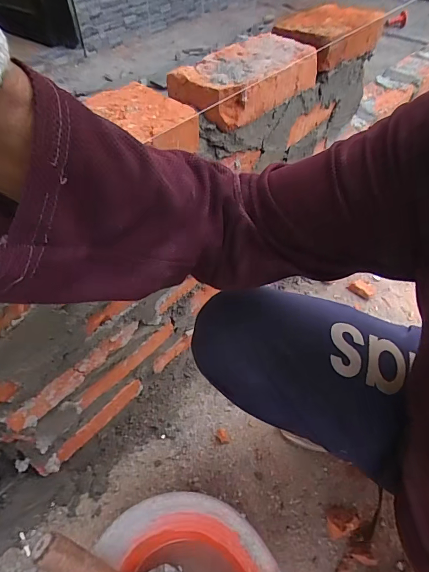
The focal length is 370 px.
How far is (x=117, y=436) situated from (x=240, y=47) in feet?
2.064

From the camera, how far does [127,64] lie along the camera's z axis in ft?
5.383

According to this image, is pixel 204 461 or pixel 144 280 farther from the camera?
pixel 204 461

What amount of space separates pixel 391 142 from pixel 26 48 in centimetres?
182.7

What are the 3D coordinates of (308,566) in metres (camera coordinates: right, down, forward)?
(0.136, 0.407, 0.535)

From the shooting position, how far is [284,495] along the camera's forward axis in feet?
1.942

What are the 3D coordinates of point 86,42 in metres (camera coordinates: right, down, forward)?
(-0.574, -1.095, 1.654)

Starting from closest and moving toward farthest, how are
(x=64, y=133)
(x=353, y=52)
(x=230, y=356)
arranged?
1. (x=64, y=133)
2. (x=230, y=356)
3. (x=353, y=52)

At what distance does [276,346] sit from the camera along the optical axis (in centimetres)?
35.9

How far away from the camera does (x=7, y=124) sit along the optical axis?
0.142 metres

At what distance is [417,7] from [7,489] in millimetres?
2736

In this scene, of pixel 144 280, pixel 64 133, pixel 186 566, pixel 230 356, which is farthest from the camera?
pixel 186 566

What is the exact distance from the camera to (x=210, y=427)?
0.659 m

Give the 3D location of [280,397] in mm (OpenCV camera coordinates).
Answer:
(67, 113, 373)

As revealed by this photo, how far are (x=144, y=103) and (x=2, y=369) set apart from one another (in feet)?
1.006

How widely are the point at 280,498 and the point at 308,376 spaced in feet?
1.099

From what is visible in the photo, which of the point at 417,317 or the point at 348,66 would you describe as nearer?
the point at 417,317

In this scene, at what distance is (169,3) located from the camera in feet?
5.839

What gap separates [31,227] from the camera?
0.170 meters

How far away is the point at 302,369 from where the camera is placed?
0.364 metres

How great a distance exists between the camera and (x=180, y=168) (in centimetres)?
25.2

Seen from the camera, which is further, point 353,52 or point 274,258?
point 353,52

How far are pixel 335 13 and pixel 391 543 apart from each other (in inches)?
31.94
